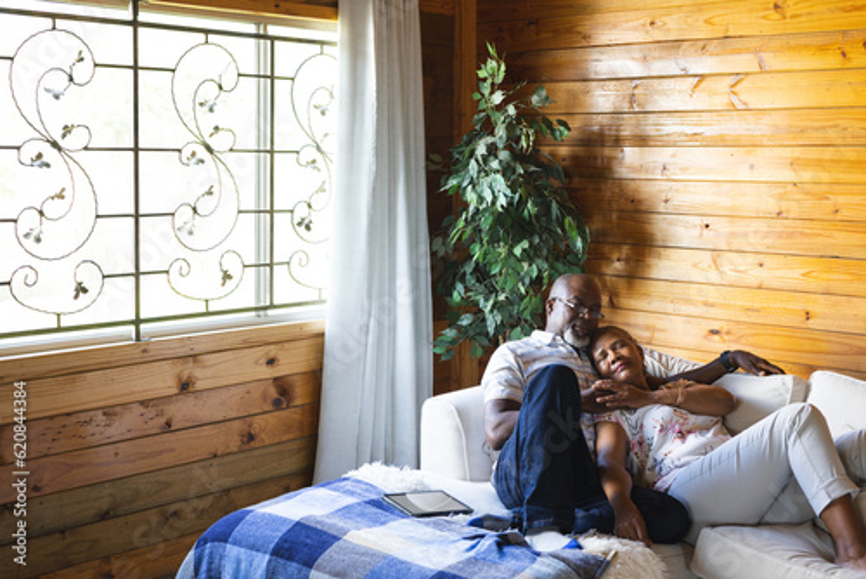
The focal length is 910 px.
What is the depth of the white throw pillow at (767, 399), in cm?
292.6
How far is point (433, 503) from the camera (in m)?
2.523
